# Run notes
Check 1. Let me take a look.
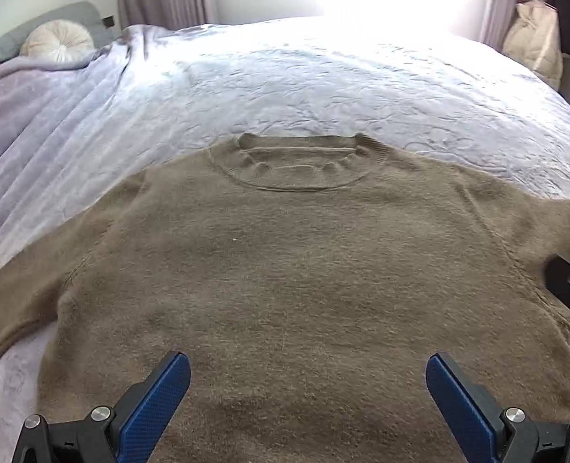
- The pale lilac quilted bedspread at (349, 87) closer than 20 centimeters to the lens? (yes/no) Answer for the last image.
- No.
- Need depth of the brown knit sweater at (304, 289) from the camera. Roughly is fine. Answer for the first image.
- 17 centimeters.
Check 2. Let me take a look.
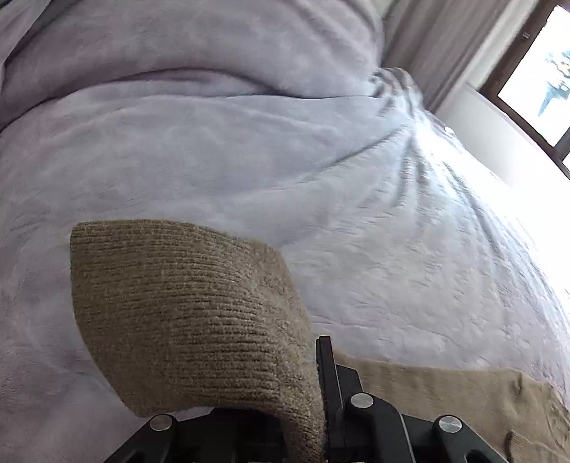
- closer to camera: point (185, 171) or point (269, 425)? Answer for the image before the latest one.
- Point (269, 425).
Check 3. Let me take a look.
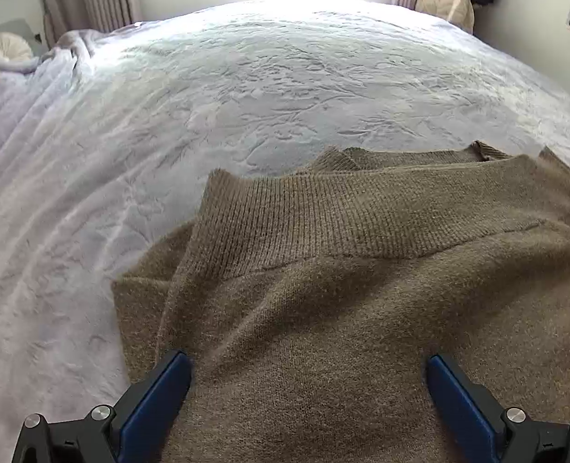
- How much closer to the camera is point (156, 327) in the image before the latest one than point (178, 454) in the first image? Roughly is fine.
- 4 centimeters.
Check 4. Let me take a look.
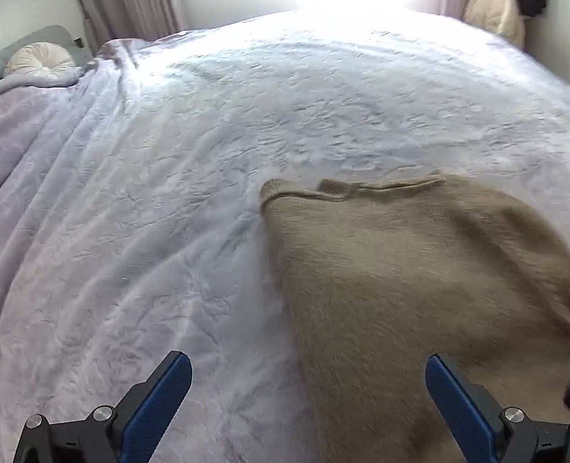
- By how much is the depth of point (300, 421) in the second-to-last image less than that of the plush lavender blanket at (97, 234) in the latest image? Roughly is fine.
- 18 centimeters.
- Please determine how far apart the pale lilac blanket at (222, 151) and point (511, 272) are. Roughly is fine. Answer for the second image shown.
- 52 centimeters.
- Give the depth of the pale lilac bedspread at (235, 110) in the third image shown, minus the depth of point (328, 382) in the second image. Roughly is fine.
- 19 centimeters.
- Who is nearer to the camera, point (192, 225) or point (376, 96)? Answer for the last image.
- Point (192, 225).
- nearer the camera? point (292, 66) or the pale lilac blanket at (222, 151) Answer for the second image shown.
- The pale lilac blanket at (222, 151).
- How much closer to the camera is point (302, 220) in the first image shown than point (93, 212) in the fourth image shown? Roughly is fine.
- 10 centimeters.
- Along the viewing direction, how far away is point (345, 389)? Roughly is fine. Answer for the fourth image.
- 11 centimeters.
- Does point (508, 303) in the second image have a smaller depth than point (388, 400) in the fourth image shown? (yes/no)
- No.
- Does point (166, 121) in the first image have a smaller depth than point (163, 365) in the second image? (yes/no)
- No.
